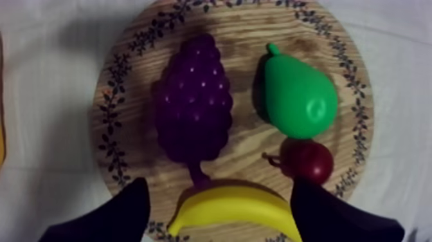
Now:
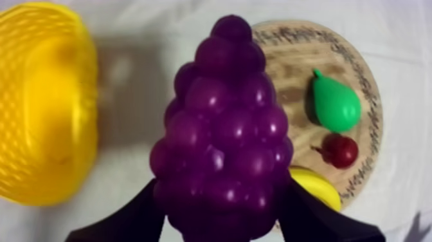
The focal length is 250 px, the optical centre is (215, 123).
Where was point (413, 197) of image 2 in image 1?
[410, 212]
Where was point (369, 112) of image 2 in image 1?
[354, 105]
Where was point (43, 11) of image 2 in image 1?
out of view
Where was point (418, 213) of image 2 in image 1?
[415, 229]
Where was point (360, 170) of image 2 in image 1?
[338, 185]
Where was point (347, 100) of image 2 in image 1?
[315, 88]
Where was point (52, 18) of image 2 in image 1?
out of view
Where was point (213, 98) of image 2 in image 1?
moved
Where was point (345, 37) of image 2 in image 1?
[319, 1]
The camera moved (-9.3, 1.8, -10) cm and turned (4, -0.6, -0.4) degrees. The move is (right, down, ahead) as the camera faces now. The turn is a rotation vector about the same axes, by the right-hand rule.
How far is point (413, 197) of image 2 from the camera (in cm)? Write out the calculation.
Same point in image 1: (410, 212)
Lens distortion: too large to triangulate
Depth by eye ~ 40.5 cm
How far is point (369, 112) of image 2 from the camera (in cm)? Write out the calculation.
Same point in image 1: (354, 105)
Lens distortion: too large to triangulate
Depth by eye ~ 37.1 cm
